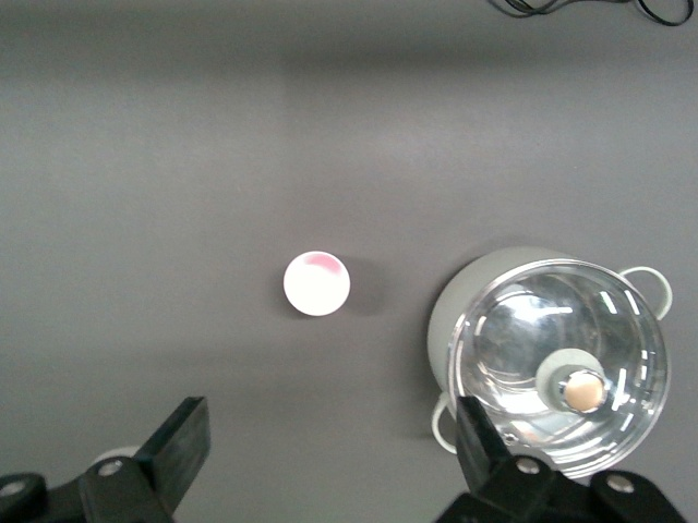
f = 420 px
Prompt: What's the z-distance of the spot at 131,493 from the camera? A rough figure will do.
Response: Roughly 97 mm

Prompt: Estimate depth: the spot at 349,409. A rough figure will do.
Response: Roughly 607 mm

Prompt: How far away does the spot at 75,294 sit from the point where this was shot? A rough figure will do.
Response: Roughly 588 mm

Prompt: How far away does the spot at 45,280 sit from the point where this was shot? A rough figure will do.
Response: Roughly 585 mm

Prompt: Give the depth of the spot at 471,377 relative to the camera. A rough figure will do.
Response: Roughly 544 mm

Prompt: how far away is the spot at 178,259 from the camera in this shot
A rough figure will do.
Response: Roughly 581 mm

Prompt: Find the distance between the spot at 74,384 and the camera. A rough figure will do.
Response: Roughly 603 mm

